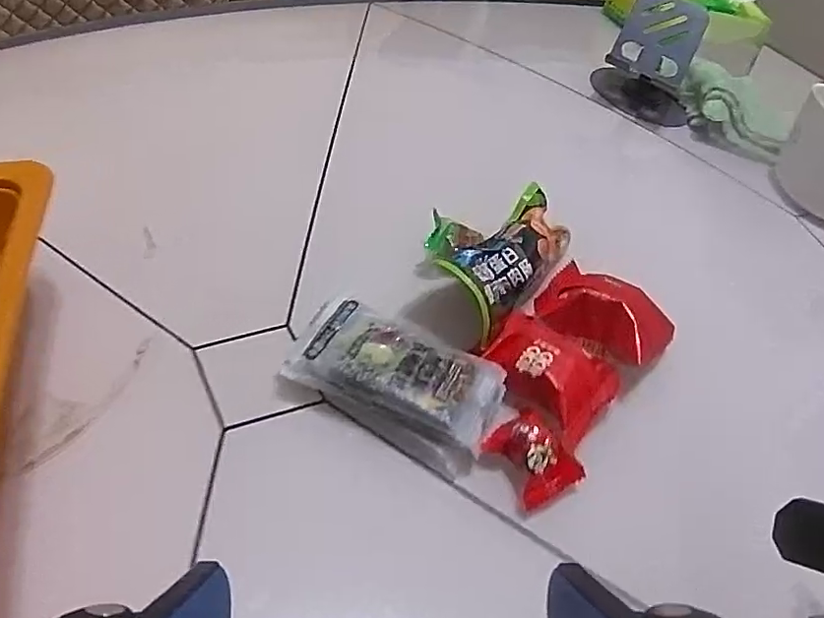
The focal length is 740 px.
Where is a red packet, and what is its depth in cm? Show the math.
Location: (599, 309)
Opposite edges: (551, 280), (665, 349)
Span in pixels = sqrt((665 - 551)**2 + (349 - 280)**2) = 133 px
Real span ~ 6.6 cm
Depth = focal length * real span / span in pixels = 740 * 6.6 / 133 = 36.7 cm
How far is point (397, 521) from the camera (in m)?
0.283
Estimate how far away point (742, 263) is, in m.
0.432
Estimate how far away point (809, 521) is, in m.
0.192
